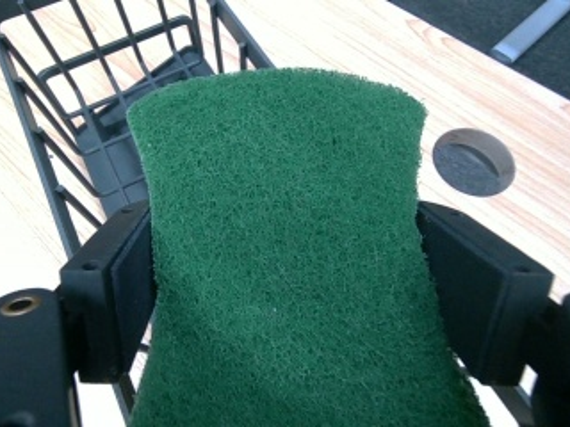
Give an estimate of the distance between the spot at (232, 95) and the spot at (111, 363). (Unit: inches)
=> Around 2.5 in.
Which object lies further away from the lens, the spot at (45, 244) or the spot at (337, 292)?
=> The spot at (45, 244) is more distant.
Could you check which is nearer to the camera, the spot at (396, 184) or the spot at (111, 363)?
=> The spot at (111, 363) sits closer.
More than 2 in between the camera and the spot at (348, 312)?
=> yep
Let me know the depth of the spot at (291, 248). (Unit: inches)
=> I'd estimate 3.2 in.
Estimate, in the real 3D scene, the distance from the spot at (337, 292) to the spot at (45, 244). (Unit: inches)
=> I get 8.0 in.
